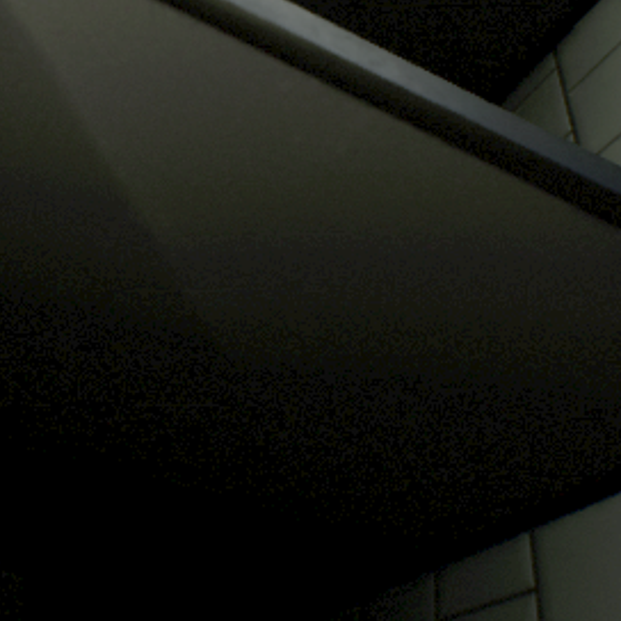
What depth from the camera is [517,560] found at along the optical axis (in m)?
1.36

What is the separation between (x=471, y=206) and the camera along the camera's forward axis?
820 millimetres

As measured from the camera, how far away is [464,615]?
1422mm

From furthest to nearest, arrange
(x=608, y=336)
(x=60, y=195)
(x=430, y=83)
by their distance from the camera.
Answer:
(x=608, y=336)
(x=60, y=195)
(x=430, y=83)

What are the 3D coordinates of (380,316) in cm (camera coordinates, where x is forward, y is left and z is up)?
(98, -8, 0)

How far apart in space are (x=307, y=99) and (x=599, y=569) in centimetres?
83

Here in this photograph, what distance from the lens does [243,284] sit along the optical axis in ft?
3.17

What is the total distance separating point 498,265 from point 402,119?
230mm

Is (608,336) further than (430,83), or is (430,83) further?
(608,336)

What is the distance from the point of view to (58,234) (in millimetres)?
935

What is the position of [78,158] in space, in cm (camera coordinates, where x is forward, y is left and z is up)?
(82, 28, 18)

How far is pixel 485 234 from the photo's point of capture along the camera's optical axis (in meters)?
0.85

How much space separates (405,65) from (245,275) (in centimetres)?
35

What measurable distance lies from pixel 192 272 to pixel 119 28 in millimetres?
366

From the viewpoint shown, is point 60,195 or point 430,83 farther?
point 60,195

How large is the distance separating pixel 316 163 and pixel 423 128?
0.12 meters

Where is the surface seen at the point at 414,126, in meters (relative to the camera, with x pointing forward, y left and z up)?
(0.74, -0.10, 0.19)

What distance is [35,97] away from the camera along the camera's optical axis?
0.76m

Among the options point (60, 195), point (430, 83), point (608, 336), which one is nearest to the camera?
point (430, 83)

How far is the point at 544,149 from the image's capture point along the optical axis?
761 mm

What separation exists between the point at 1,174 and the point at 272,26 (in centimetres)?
42

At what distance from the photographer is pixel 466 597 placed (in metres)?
1.43
